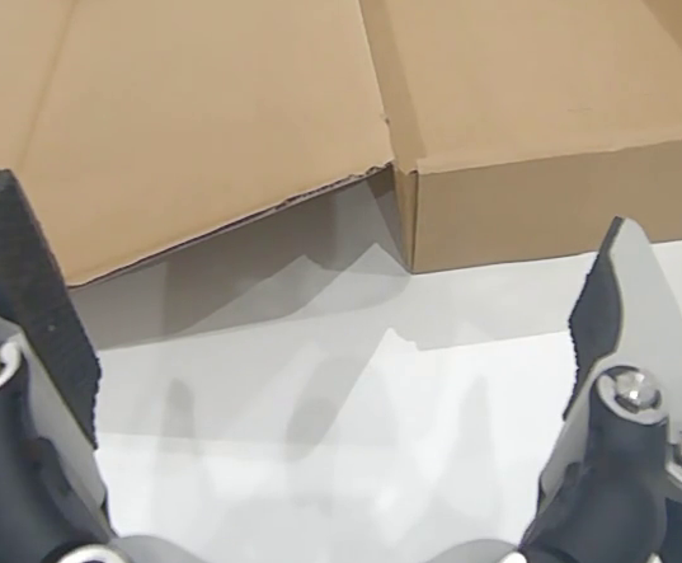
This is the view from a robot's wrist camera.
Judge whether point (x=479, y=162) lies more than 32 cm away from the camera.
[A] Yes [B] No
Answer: [B] No
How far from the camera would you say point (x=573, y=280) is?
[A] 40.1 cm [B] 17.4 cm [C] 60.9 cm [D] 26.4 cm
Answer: [D] 26.4 cm
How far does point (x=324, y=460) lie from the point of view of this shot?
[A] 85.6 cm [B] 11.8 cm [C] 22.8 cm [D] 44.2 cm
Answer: [C] 22.8 cm
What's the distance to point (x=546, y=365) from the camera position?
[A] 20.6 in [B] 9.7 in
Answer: [B] 9.7 in
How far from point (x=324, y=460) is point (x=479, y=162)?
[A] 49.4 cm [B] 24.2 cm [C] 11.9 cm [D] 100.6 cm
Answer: [C] 11.9 cm
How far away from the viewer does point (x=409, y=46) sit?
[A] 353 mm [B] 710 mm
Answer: [A] 353 mm
